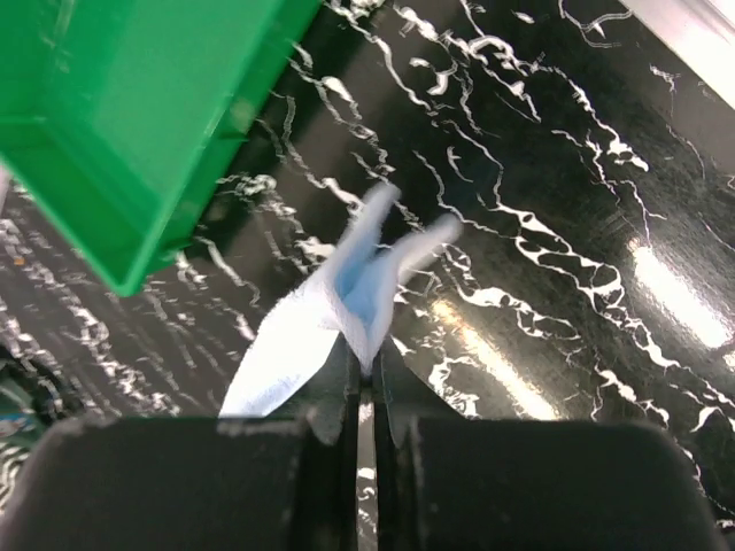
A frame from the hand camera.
How far into the scene is the point at 99,257, counting from the camera, in centimeters? Digits only.
41.4
From where this photo was taken, how far away is the point at 237,284, in centimeters? Digits only.
42.9
Can you measure the point at 83,325 to the point at 33,122, in centimeters? Digits only.
24.2
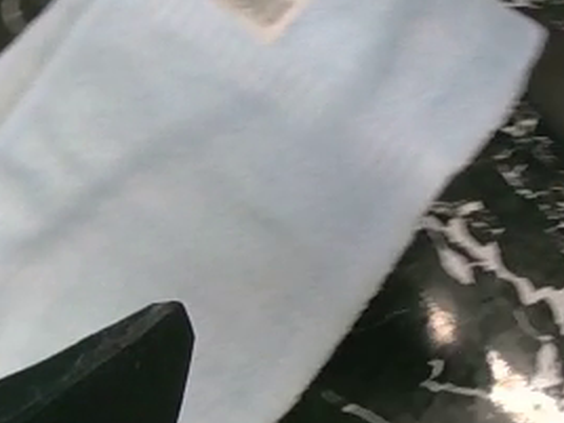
How far into the scene is the point at 403,1, counting from the camera, in centimeters? Digits only.
32.1
From where this photo was taken, how far away is the point at 447,215, in centimeters? Digits only.
31.5
Can you measure the point at 85,78 to the point at 403,1, in centimeters? Digits only.
12.6
